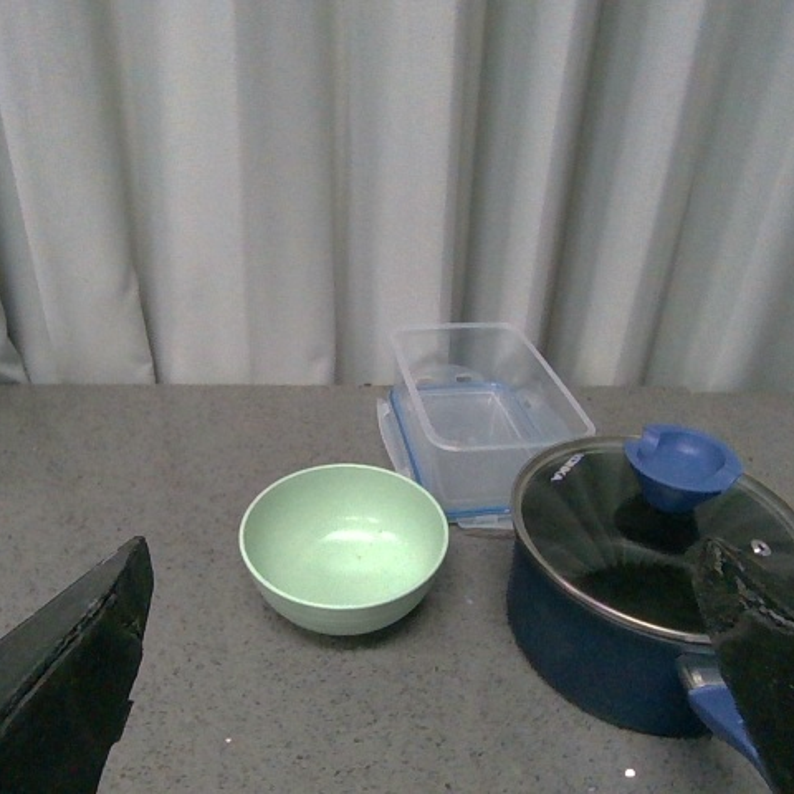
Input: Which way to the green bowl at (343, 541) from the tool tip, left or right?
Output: left
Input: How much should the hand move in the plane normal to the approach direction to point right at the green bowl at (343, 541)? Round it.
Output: left by 2 centimeters, down by 26 centimeters
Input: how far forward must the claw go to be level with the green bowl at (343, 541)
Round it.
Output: 30 centimeters
